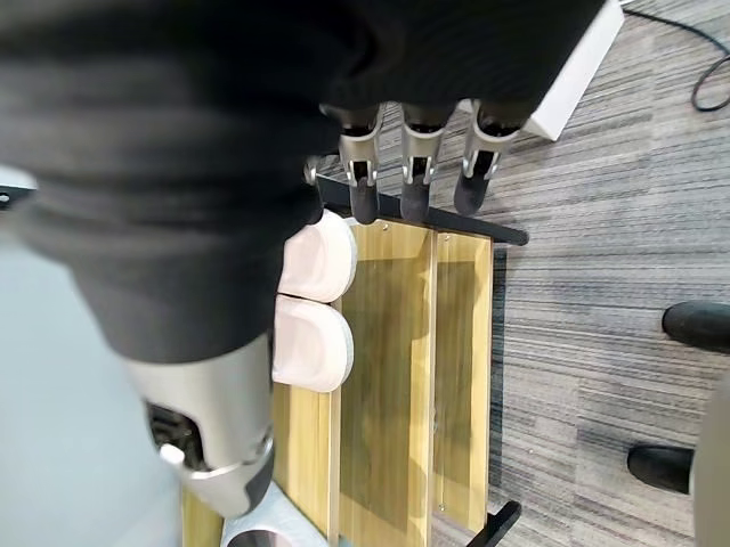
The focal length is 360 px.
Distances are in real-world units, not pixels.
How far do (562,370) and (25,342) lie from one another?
763 millimetres

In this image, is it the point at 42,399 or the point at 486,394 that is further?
the point at 486,394

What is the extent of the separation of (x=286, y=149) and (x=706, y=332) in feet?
2.12

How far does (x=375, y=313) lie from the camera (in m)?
0.54

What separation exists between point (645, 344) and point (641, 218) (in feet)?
0.63

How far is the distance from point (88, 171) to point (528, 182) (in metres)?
0.74

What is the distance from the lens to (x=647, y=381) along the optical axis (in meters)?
0.54

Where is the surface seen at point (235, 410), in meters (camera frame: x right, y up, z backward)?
(-0.020, -0.021, -0.063)

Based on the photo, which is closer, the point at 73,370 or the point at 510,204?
the point at 73,370

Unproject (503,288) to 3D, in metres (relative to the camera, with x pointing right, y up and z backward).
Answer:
(0.302, 0.003, -0.694)

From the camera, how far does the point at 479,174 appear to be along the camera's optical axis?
0.499 feet

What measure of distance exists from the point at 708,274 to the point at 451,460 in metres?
0.49

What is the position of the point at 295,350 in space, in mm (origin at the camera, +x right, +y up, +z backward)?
(-55, -64, -379)

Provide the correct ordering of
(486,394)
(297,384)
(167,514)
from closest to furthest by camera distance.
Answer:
(297,384)
(167,514)
(486,394)

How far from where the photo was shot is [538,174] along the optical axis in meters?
0.64

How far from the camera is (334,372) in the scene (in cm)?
33.7

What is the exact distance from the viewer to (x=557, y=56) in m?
0.06

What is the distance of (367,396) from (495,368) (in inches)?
11.86

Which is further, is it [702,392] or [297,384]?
[702,392]

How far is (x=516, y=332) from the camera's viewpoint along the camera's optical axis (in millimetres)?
678

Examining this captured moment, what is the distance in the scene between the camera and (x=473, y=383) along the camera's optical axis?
635 mm

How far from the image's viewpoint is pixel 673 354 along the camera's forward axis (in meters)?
0.52

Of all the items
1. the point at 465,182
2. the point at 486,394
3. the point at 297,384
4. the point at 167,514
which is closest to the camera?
the point at 465,182
